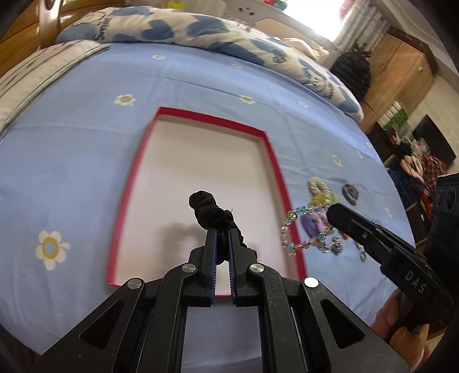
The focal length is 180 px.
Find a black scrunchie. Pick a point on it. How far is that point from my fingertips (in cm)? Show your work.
Where the fingertips would meet: at (221, 235), depth ≈ 13.1 cm
Black scrunchie: at (209, 215), depth ≈ 13.0 cm
Forward = object depth − fingertip depth = 13.0 − 13.1 = -0.1 cm
Right of the fingertips ≈ -0.9 cm
Down from the fingertips ≈ -1.5 cm
Total distance = √(forward² + right² + down²) = √((-0.1)² + (-0.9)² + (-1.5)²) = 1.8 cm
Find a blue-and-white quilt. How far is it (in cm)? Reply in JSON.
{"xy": [270, 48], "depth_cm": 66.1}
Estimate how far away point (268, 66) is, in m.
0.694
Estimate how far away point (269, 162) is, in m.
0.305
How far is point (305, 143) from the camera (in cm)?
42.5
